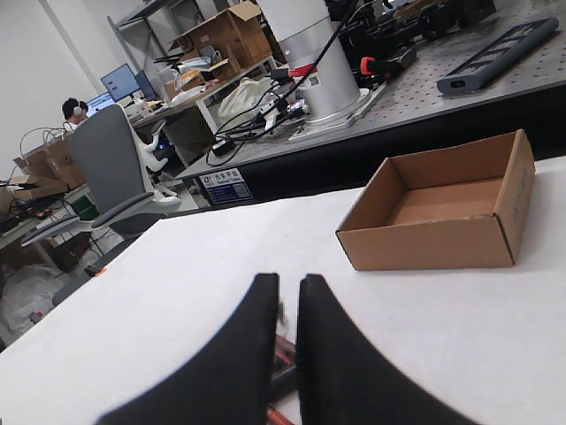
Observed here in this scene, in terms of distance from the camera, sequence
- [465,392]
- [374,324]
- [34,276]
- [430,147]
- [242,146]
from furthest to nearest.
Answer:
1. [34,276]
2. [242,146]
3. [430,147]
4. [374,324]
5. [465,392]

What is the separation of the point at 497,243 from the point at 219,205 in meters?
0.612

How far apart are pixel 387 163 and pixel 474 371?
26.5 centimetres

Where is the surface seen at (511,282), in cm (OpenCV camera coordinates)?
(17.1, 6.9, 33.5)

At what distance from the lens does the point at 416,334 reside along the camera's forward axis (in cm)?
33.5

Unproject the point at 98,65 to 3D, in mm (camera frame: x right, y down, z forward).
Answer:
(-1865, -1248, 4296)

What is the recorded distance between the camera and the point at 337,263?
47.0 cm

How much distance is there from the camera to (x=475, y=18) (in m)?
0.907

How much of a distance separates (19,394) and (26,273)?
6.555ft

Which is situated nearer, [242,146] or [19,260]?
[242,146]

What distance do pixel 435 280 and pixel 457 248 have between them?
0.033 meters

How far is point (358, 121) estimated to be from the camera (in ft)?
2.253

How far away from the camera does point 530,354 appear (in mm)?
278

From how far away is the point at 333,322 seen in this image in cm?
9.6

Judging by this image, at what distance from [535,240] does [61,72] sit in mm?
4517

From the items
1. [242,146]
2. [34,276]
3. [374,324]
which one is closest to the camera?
[374,324]

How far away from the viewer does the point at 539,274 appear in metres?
0.330

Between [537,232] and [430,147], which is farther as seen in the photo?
[430,147]

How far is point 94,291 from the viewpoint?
2.425 feet

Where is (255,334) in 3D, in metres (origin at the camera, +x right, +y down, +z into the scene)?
(-0.007, 0.030, 0.092)

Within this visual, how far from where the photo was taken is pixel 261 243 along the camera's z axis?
0.597 metres

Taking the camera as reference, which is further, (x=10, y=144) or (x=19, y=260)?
(x=10, y=144)

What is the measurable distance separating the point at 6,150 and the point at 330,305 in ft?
13.726
